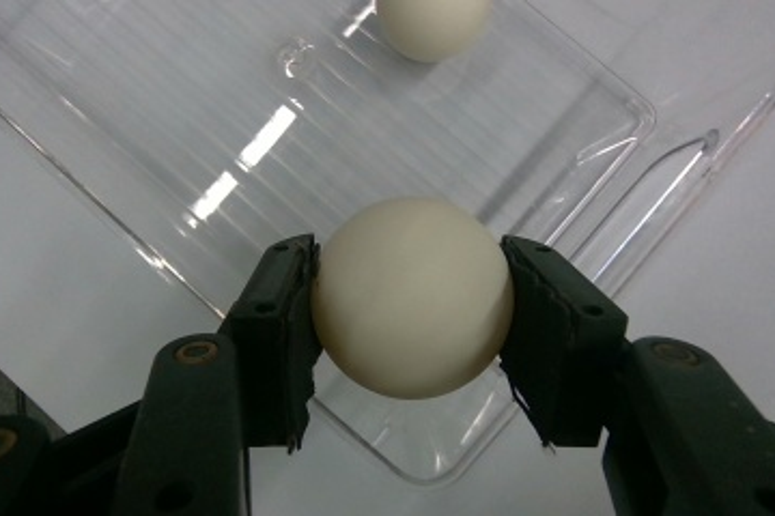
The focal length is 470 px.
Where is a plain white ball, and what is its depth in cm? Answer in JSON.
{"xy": [431, 26], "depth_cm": 15.0}
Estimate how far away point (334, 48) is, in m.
0.190
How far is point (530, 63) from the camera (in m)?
0.187
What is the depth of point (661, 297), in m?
0.185
